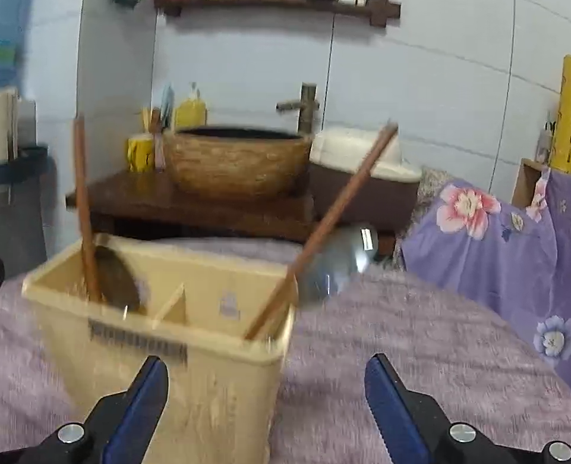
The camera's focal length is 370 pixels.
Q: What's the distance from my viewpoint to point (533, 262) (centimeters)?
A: Roughly 68 cm.
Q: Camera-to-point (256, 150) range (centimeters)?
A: Roughly 75 cm.
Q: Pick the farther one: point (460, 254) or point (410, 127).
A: Point (410, 127).
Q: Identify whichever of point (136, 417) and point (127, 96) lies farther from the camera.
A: Point (127, 96).
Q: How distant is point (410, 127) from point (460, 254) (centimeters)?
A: Roughly 56 cm.
